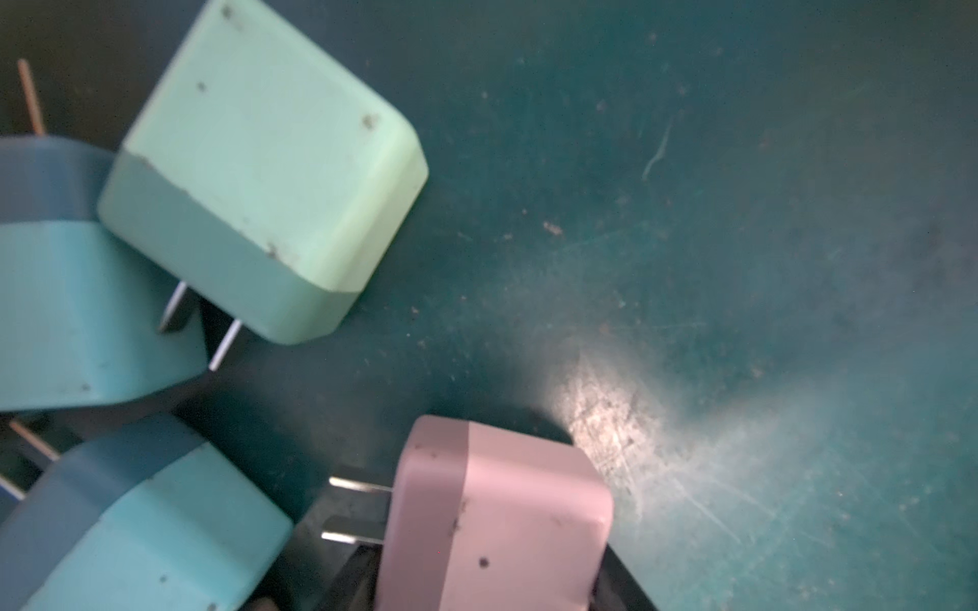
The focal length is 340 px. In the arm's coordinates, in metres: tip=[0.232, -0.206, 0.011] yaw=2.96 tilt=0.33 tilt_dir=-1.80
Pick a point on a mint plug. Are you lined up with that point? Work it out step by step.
Mint plug: pixel (264, 174)
Spot straight below the gripper: (483, 520)
Gap right in the picture ≈ -0.039 m
Gap up in the picture ≈ 0.080 m
Picture right, in the arm's axes = (cos(yaw), sin(yaw)) = (cos(2.96), sin(2.96)) = (-0.984, 0.181)
Picture up, in the arm's axes = (-sin(yaw), cos(yaw)) = (-0.181, -0.984)
Move = gap right × picture right + gap up × picture up = -0.039 × (-0.984, 0.181) + 0.080 × (-0.181, -0.984) = (0.024, -0.086) m
Goal = tip + move = (0.232, -0.206) + (0.024, -0.086) = (0.256, -0.292) m
Distance to move = √(0.024² + (-0.086)²) = 0.089 m
Lined up (within 0.02 m)? 0.089 ≥ 0.02, so no
